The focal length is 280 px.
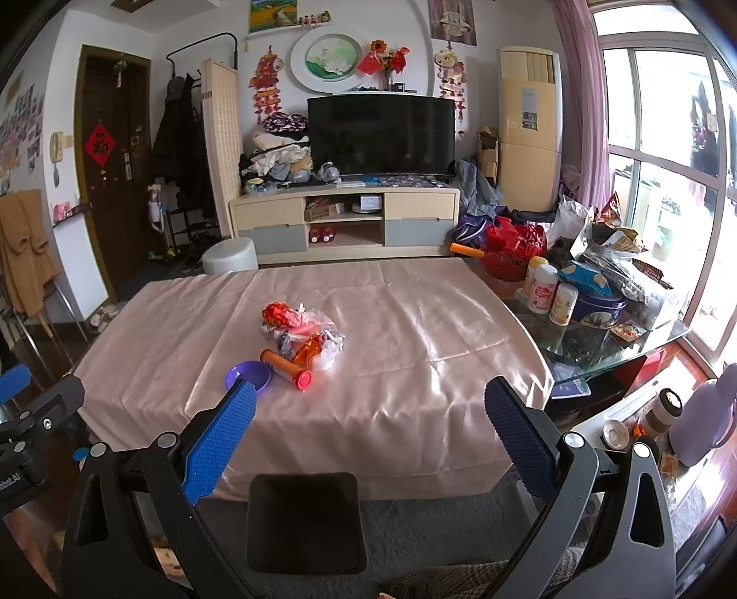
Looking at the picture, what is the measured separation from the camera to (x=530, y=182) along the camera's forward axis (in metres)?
1.647

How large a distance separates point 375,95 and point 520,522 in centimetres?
238.0

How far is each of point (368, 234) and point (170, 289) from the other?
1429 millimetres

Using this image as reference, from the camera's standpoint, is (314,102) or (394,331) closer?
(394,331)

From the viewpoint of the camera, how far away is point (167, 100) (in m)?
1.377

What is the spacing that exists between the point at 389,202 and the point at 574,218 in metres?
1.188

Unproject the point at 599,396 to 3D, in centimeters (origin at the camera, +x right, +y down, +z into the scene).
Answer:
(59.0, 23.6, 51.5)

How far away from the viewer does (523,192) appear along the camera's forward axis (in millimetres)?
1699

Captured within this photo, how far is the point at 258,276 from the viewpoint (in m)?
0.753

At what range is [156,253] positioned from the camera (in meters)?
2.060

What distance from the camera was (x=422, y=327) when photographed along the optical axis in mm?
534

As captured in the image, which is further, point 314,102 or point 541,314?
point 314,102

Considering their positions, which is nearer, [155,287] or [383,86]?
[155,287]

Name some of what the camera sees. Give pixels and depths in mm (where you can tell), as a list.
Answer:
- red cap (305, 379): 407 mm
- purple flask (705, 415)
- black square bin (306, 520): 350 mm
- pink cloth (413, 350): 479 mm
- purple dish (248, 373)
- glass side table (598, 341)

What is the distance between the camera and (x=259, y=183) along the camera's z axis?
1.731 metres

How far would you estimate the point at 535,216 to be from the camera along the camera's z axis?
1.619m

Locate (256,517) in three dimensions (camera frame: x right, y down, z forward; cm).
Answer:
(-18.5, 35.6, 34.6)

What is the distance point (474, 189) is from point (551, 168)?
2.052ft
